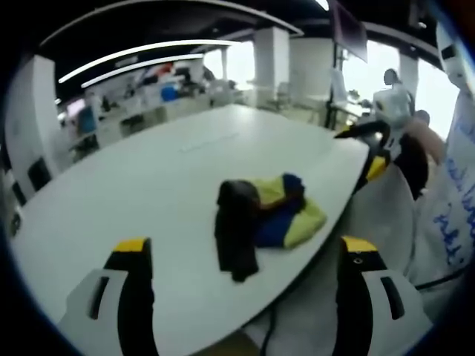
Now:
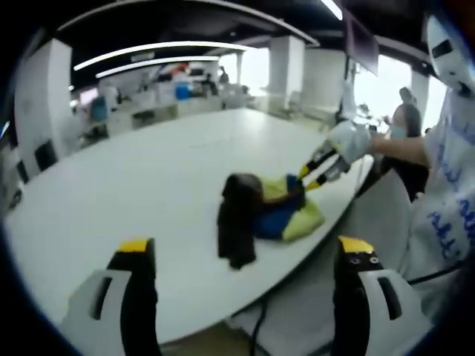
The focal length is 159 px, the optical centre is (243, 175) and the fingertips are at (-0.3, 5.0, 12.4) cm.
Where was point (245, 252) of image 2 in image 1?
[246, 264]
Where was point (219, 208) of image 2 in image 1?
[215, 219]
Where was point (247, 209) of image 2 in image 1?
[245, 217]
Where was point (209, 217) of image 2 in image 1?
[206, 228]
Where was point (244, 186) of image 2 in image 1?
[239, 194]
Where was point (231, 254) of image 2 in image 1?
[233, 266]
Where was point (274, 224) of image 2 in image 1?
[274, 230]
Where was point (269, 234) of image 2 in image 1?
[269, 242]
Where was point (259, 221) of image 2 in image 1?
[258, 228]
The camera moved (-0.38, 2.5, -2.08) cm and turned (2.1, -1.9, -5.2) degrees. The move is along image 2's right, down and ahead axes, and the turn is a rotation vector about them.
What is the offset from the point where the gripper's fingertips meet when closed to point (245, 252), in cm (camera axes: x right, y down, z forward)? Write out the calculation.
Same point in image 1: (246, 264)
Lens distortion: too large to triangulate
Estimated depth ≈ 25.4 cm
Right of the camera ≈ 0.2 cm
Down from the camera ≈ 13.5 cm
Offset = (right, down, depth) - fingertips = (0.2, 13.5, 25.4) - (-0.3, 5.0, 12.4) = (0.5, 8.5, 13.0) cm
Between the fingers? no
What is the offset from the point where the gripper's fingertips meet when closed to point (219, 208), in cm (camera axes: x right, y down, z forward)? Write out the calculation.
Same point in image 1: (215, 219)
Lens distortion: small
Without the rotation = (215, 219) rotated by (-2.1, 1.9, 5.2) degrees = (216, 223)
Disparity in y = 223 - 208 = 15 px
Pixels from centre = 223 - 175 = 48 px
Depth = (focal length × move down - pixels from centre × move ahead) / disparity = (159 × 2.5 - 48 × (-2.08)) / 15 = (397.5 - (-99.84)) / 15 = 497.34 / 15 = 33.2 cm
Right of the camera ≈ -5.3 cm
Down from the camera ≈ 7.2 cm
Offset = (right, down, depth) - fingertips = (-5.3, 7.2, 33.2) - (-0.3, 5.0, 12.4) = (-5.0, 2.2, 20.8) cm
Between the fingers? no
